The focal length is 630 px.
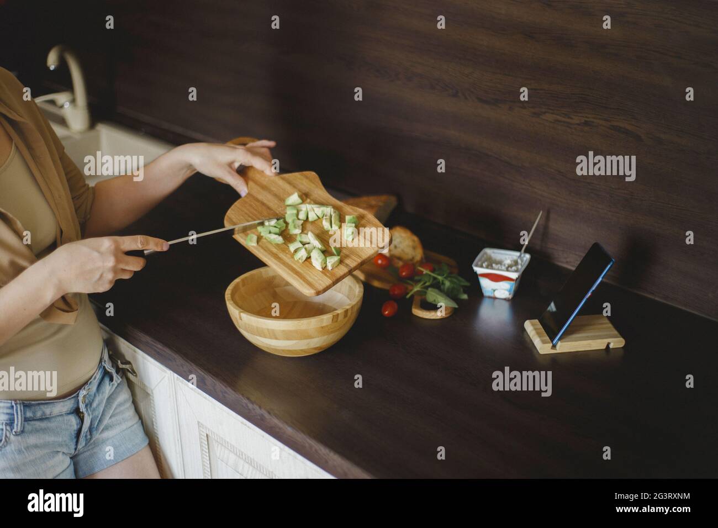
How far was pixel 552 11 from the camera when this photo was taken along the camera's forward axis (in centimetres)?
126

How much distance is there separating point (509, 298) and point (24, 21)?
2.13 meters

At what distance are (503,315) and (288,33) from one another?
97 centimetres

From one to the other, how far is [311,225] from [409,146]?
18.1 inches

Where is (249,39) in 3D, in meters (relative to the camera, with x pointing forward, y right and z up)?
(1.79, -0.31, 0.64)

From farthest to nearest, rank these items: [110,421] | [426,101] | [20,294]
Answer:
1. [426,101]
2. [110,421]
3. [20,294]

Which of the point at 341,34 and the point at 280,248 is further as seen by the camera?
the point at 341,34

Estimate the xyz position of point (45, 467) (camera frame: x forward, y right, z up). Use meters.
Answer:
(1.14, -0.57, -0.37)

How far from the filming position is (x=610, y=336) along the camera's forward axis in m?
1.21

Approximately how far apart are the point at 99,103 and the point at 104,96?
1.6 inches

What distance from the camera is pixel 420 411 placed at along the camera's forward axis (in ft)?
3.47

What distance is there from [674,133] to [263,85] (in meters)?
1.11

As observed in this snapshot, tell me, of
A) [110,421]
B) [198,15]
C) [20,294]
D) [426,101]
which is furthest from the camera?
[198,15]

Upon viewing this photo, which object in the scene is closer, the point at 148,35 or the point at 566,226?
the point at 566,226

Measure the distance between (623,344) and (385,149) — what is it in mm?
763

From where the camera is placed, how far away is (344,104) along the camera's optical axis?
65.6 inches

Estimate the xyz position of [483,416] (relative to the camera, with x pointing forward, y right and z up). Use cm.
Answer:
(105, 21, -25)

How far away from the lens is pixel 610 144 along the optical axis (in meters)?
1.29

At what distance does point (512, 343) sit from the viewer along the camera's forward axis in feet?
4.01

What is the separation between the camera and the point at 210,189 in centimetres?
181

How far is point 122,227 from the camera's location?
146cm

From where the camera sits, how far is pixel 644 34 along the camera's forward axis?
1.18 meters

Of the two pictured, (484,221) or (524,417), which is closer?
(524,417)
